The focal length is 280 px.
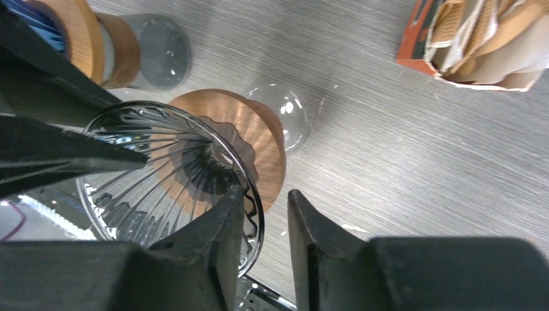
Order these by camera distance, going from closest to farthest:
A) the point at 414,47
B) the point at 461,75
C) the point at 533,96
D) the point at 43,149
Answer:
the point at 43,149 < the point at 461,75 < the point at 414,47 < the point at 533,96

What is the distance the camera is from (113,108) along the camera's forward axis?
136 millimetres

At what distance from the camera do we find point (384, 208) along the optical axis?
0.314m

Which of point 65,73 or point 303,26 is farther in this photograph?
point 303,26

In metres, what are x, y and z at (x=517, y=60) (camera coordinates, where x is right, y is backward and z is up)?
(0.119, -0.134, 0.047)

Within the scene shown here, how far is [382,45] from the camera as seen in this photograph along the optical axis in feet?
0.875

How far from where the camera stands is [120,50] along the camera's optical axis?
24.8 centimetres

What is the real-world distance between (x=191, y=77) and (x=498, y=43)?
0.298 meters

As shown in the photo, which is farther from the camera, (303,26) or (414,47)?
(303,26)

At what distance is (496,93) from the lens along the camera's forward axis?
24.9 cm

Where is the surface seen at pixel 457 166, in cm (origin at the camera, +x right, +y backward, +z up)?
(18.6, -27.7, -0.7)

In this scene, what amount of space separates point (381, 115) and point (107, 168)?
0.817 feet

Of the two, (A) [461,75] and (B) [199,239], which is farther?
(A) [461,75]

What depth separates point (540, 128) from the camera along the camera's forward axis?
0.246 m

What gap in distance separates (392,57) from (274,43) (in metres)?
0.120

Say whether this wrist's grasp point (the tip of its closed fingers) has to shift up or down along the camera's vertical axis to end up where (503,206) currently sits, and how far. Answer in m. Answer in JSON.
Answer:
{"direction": "down", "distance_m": 0.029}

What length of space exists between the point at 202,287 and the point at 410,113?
0.898ft

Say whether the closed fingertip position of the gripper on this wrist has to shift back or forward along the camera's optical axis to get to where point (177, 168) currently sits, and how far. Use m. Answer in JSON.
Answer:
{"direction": "forward", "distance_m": 0.034}

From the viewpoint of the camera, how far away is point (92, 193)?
0.171 meters

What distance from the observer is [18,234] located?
0.577m

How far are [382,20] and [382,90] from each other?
6.4 centimetres

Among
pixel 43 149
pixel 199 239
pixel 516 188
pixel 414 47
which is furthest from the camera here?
pixel 516 188

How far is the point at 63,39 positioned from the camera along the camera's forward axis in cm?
20.8

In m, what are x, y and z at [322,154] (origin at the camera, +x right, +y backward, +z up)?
(0.059, -0.318, 0.005)

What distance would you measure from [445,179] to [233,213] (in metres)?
0.261

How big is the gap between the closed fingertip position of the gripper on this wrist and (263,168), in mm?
38

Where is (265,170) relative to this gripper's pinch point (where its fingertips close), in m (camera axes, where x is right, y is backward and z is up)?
(-0.001, -0.036, 0.011)
